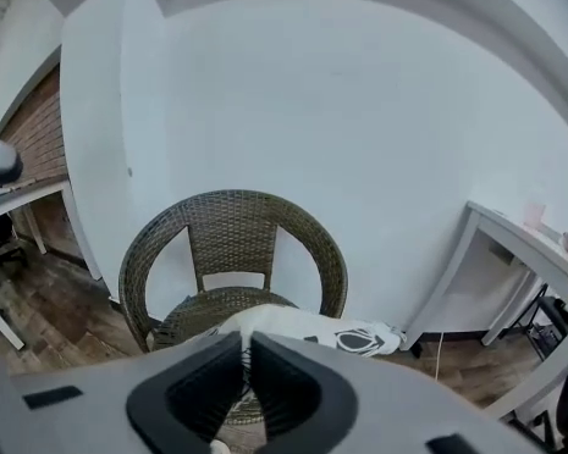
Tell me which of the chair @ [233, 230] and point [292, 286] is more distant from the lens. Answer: point [292, 286]
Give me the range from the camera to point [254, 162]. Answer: 57.9 centimeters
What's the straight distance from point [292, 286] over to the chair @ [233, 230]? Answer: 33.1 centimeters
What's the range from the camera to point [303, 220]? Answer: 53.7 centimeters
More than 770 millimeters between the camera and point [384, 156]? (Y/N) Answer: N
